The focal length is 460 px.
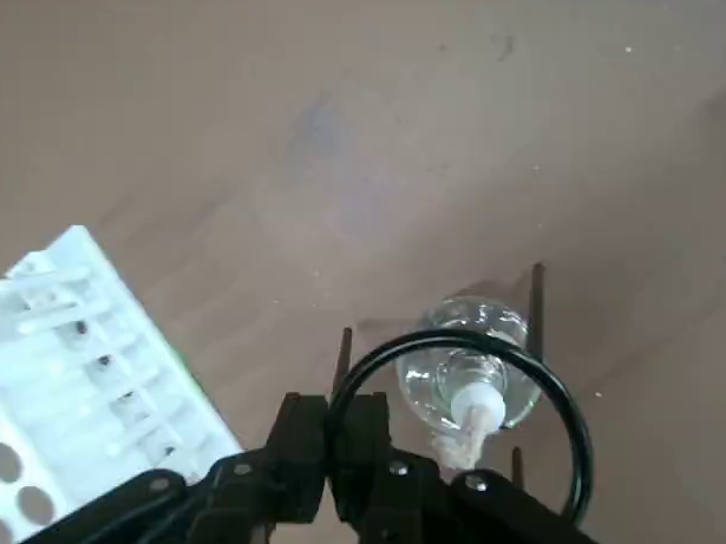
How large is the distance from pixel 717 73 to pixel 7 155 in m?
0.449

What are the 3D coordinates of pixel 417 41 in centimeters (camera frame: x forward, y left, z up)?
(26.7, -3.2, 13.5)

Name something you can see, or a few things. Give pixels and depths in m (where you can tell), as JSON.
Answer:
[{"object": "rack", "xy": [79, 364], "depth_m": 0.321}, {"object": "clear glass burner", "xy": [466, 373]}]

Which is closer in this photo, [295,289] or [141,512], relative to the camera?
[141,512]

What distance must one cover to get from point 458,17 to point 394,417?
0.810 feet

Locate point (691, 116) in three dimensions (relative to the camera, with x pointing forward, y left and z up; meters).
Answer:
(0.248, -0.181, 0.086)

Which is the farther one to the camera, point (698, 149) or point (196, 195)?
point (196, 195)

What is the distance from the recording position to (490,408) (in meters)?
0.183

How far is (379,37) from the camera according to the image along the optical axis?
0.885ft

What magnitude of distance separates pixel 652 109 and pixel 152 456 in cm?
39.0

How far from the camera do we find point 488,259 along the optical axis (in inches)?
10.88

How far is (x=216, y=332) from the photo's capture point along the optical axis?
1.024ft

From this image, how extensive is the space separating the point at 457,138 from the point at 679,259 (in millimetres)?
145

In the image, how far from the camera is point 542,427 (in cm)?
28.4

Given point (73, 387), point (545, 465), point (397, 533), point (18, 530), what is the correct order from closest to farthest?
point (397, 533) < point (18, 530) < point (545, 465) < point (73, 387)

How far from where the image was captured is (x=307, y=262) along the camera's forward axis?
11.61 inches

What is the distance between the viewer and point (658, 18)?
0.245 meters

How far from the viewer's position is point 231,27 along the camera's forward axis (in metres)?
0.283
